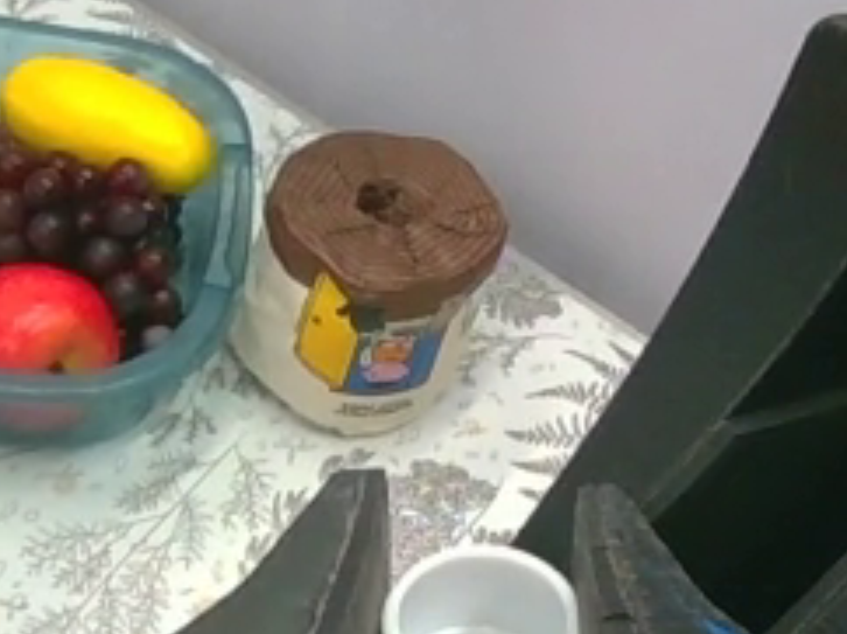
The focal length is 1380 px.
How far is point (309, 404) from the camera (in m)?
0.696
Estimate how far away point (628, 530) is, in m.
0.125
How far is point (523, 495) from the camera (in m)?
0.715
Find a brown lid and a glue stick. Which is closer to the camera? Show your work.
Brown lid: pixel (379, 211), depth ≈ 67.1 cm
Glue stick: pixel (481, 621), depth ≈ 13.3 cm
Compare the depths: 13.3 < 67.1
Closer: glue stick
